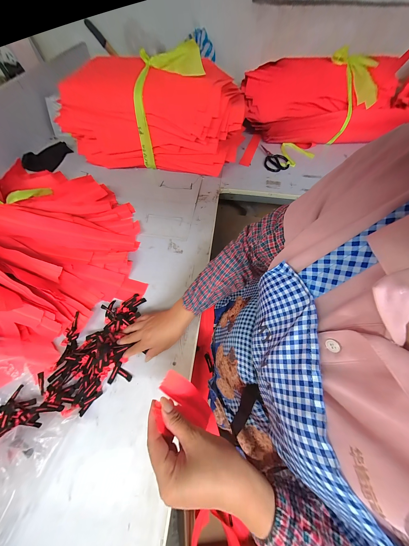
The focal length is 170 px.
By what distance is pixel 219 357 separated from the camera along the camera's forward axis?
0.399 metres

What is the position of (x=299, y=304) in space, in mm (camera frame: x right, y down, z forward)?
(104, 35, 190)

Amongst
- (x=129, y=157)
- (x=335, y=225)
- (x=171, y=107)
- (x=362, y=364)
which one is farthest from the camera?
(x=129, y=157)

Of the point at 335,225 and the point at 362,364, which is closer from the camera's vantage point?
the point at 362,364

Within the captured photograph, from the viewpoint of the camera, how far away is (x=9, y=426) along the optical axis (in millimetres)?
342

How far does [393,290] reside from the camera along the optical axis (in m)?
0.112

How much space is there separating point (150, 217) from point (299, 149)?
29.42 inches

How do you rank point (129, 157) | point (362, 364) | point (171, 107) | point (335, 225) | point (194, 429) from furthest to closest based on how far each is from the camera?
point (129, 157) → point (171, 107) → point (194, 429) → point (335, 225) → point (362, 364)

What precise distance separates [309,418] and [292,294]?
112 mm

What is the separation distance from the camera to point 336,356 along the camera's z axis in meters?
0.156

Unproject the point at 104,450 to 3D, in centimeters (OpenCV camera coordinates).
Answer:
(-19.7, 34.9, 34.0)

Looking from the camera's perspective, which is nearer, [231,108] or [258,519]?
[258,519]

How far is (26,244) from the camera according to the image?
456mm

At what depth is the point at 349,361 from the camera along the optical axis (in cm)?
14.7

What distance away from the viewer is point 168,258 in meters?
0.537

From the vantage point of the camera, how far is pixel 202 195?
2.177 ft

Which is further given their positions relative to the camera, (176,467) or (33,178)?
(33,178)

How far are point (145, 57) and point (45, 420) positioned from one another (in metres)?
1.148

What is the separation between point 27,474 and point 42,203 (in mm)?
628

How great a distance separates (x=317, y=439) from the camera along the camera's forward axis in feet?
0.455

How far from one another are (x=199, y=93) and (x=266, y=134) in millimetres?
361

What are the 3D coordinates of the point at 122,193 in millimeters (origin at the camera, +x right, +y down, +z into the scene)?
(-314, -304, 663)

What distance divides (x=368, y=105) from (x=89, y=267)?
1.191 meters
